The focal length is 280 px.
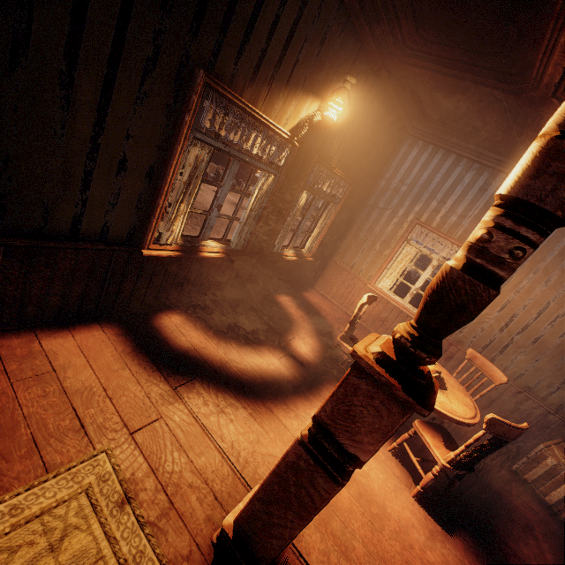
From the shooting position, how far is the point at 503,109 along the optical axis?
3490 mm

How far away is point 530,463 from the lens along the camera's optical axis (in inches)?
158

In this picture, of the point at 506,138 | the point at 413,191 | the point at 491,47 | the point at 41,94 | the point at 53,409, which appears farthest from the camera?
the point at 413,191

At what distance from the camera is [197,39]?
2.09 metres

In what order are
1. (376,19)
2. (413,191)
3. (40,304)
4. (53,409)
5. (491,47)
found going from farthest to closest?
(413,191), (376,19), (491,47), (40,304), (53,409)

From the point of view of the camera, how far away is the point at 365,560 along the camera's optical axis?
2129 mm

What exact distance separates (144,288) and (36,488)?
73.1 inches

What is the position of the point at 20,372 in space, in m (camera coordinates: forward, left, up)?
(2.09, 1.94, -0.66)

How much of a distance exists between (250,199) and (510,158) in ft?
14.7

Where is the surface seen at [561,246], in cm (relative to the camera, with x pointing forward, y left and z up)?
(454, -448, 57)

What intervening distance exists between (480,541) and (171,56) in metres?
5.06

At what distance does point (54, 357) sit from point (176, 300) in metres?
1.42

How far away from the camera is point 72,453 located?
183cm

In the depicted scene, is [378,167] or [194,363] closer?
[194,363]

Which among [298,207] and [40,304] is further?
[298,207]

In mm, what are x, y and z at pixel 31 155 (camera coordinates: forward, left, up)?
(1812, 1611, 813)

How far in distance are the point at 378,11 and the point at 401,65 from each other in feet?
3.17

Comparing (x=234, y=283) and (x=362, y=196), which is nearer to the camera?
(x=234, y=283)

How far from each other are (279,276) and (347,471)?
4.09 m

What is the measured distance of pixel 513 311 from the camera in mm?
4910

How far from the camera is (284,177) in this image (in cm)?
361

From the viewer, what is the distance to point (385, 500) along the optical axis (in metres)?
2.67

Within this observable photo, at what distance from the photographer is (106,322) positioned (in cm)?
288
